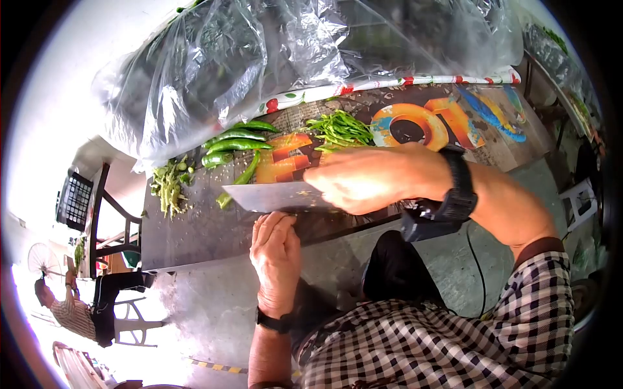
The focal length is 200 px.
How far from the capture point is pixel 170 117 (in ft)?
0.877

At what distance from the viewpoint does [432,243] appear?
85.8cm

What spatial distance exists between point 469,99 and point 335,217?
1.402 feet

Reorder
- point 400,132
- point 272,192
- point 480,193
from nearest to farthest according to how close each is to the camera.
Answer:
point 480,193 < point 272,192 < point 400,132

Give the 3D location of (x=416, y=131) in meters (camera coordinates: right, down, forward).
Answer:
(0.194, -0.126, 0.311)

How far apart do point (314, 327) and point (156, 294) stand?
1543mm

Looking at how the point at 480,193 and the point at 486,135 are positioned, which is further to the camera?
the point at 486,135

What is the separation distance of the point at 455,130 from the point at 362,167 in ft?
0.948

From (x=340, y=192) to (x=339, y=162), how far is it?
0.030 meters

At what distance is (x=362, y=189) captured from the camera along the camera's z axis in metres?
0.168

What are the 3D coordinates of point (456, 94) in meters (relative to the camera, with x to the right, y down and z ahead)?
(0.339, -0.248, 0.319)

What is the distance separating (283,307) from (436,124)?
412 millimetres

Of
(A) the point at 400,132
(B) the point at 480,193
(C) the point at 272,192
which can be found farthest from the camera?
(A) the point at 400,132

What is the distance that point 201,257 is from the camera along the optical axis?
0.326 m

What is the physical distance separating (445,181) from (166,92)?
0.400 meters

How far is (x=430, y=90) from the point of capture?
13.30 inches

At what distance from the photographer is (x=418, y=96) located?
0.338 meters

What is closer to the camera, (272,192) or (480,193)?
(480,193)

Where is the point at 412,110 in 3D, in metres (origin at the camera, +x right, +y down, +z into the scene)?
(0.202, -0.181, 0.330)

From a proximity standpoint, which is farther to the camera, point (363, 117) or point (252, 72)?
point (363, 117)

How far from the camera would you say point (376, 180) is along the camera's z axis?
0.156 meters

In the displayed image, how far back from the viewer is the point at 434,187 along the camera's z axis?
13.5 centimetres

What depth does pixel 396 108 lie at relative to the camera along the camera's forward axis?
0.337 metres
